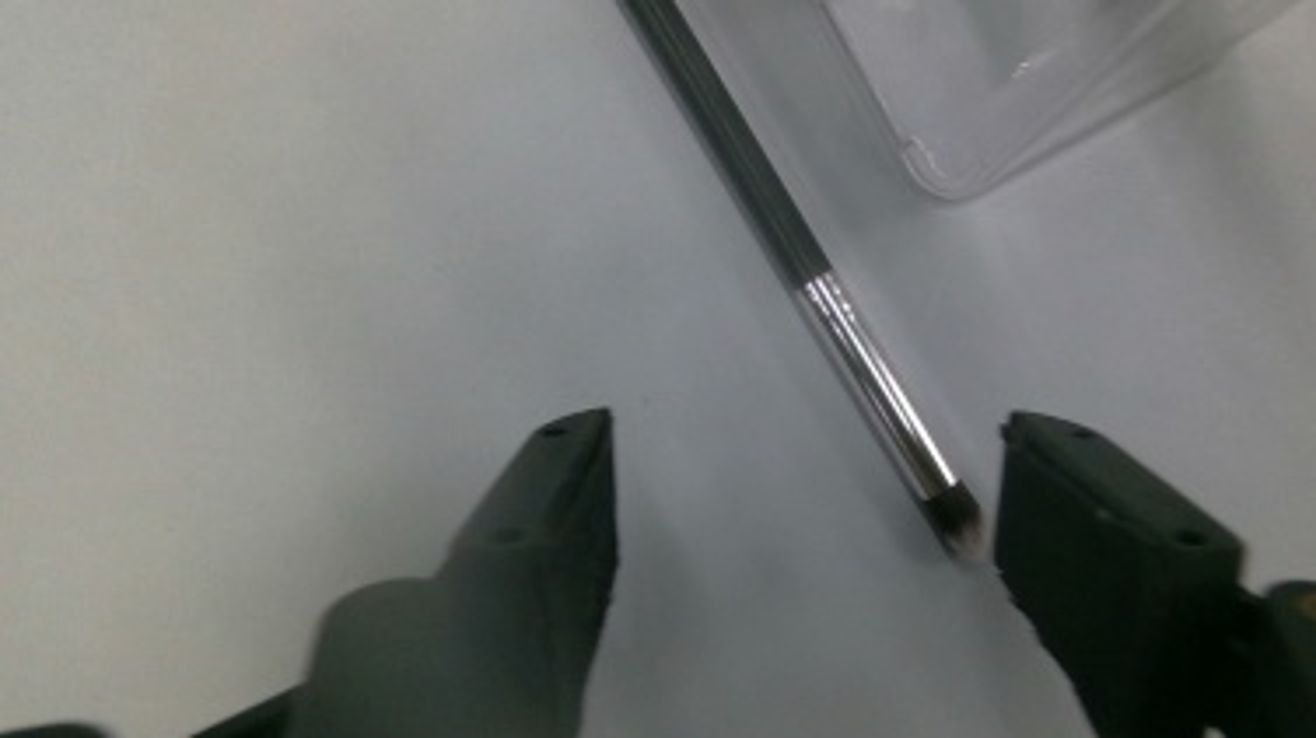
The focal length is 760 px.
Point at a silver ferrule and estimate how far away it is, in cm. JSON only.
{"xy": [841, 330], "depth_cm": 13.0}
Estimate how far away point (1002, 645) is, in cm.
13.1
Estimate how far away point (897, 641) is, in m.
0.132
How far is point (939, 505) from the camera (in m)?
0.129
